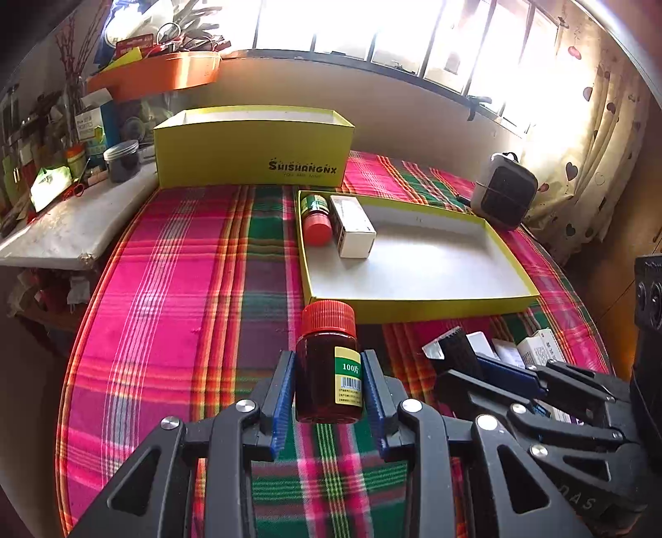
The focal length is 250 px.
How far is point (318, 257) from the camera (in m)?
0.239
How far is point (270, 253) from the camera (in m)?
0.235
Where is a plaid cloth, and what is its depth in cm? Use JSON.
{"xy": [173, 290], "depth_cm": 18.9}
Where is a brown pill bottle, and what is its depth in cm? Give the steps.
Location: (327, 372)
Opposite edges: (294, 362), (361, 362)
Span in the image = 361 - 294 = 67 px
Physical span ≈ 2.9 cm
Distance = focal length · physical span / span in the image = 250 · 2.9 / 67 = 10.8 cm
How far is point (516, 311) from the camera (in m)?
0.241
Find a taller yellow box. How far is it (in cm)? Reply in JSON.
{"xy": [253, 154], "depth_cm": 28.7}
